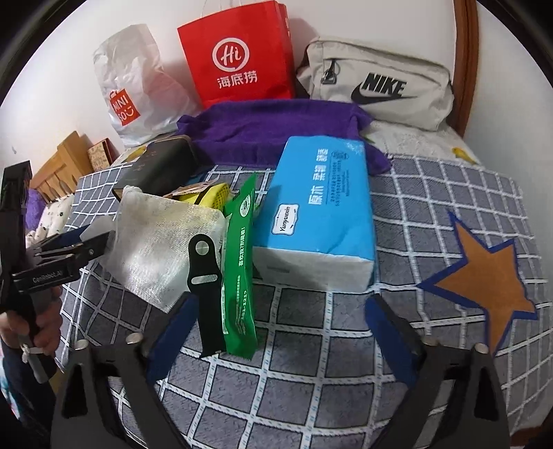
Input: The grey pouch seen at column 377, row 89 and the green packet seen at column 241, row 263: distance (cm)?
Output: The distance is about 41.1 centimetres.
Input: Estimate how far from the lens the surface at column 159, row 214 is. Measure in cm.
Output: Approximately 16.4 centimetres.
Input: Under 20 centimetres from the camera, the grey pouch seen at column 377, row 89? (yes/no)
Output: No.
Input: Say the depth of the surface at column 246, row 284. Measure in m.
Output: 0.123 metres, roughly.
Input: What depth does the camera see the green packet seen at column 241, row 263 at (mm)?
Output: Around 135 millimetres.
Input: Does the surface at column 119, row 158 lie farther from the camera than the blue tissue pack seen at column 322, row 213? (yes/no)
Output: Yes.
